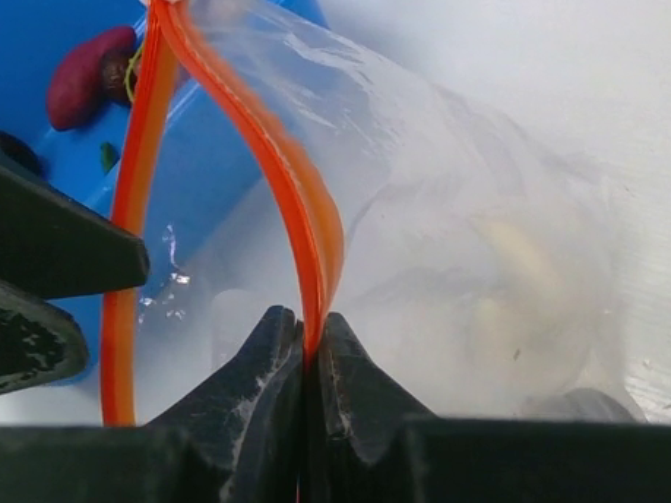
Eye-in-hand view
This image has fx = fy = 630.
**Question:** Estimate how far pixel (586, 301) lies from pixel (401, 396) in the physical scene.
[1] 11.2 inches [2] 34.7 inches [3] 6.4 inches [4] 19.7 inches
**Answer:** 1

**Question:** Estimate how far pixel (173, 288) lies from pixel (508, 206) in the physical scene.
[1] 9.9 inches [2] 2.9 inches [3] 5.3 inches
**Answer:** 1

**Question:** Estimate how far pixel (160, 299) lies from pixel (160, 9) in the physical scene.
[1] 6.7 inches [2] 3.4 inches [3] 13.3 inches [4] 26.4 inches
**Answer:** 3

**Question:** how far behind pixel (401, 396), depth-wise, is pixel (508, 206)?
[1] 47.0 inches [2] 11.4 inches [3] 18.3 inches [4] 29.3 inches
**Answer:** 2

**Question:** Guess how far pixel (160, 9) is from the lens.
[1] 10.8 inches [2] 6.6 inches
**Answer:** 2

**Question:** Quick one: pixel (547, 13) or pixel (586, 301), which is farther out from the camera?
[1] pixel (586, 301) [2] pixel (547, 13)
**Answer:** 2

